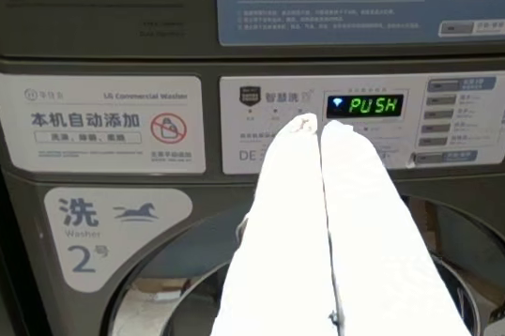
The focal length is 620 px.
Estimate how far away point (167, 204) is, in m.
0.622
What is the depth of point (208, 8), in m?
0.502
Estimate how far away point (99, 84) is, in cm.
54.2
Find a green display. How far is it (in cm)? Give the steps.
Position in the image: (363, 107)
Edge pixels: (325, 107), (401, 105)
Size in the image = √((401 − 325)² + (107 − 105)²) = 76 px
Physical size ≈ 7.0 cm
Depth = focal length × physical size / size in the image = 620 × 7.0 / 76 = 57.1 cm
